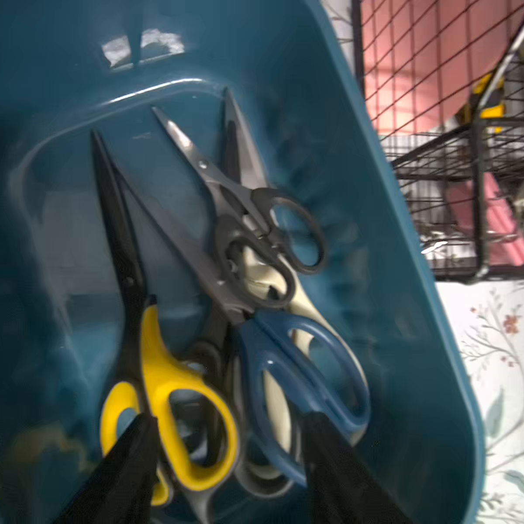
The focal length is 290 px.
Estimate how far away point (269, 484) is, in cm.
13.8
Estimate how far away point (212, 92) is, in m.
0.164
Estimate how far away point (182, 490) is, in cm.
13.0
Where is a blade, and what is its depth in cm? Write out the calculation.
Position in the image: (115, 212)
Edge pixels: (95, 130), (133, 288)
Apparent size = sqrt((133 - 95)^2 + (288 - 130)^2) = 163 px
Real size ≈ 7.9 cm
Distance = focal length * real size / apparent size = 290 * 7.9 / 163 = 14.1 cm
